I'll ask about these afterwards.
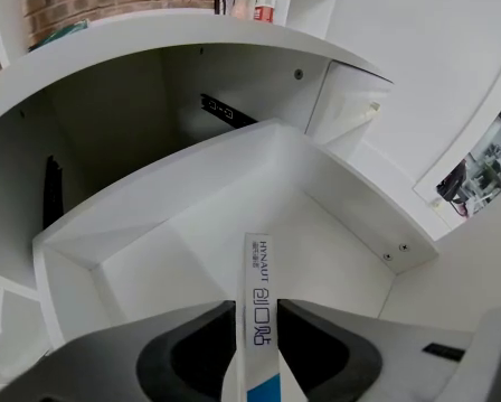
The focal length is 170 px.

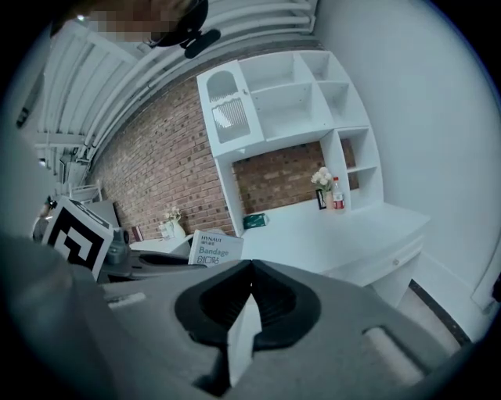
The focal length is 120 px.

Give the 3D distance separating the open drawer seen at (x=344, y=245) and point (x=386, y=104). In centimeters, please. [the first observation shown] About 99.6 cm
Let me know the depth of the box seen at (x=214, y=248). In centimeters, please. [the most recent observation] About 18.2 cm
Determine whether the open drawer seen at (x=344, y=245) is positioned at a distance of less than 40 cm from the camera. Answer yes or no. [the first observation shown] Yes
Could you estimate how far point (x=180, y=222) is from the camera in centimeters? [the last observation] About 113.8 cm
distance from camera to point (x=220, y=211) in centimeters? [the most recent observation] About 105.6 cm
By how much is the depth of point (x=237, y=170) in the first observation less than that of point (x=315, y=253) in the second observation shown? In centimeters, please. 14.6 cm
